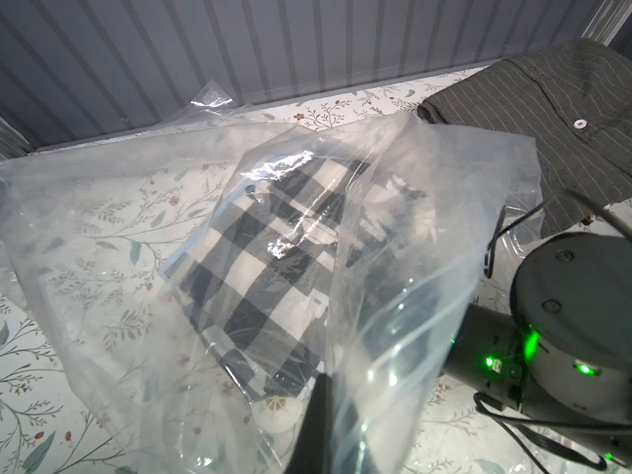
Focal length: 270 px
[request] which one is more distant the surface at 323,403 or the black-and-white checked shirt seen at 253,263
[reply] the black-and-white checked shirt seen at 253,263
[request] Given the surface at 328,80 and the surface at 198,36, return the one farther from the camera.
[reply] the surface at 328,80
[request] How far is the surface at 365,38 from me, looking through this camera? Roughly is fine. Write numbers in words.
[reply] forty-eight centimetres
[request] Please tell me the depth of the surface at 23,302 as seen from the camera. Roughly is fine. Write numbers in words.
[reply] thirty-six centimetres
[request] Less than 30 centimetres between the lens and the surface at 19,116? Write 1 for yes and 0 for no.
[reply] 0
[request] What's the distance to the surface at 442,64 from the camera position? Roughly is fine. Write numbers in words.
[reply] fifty-four centimetres
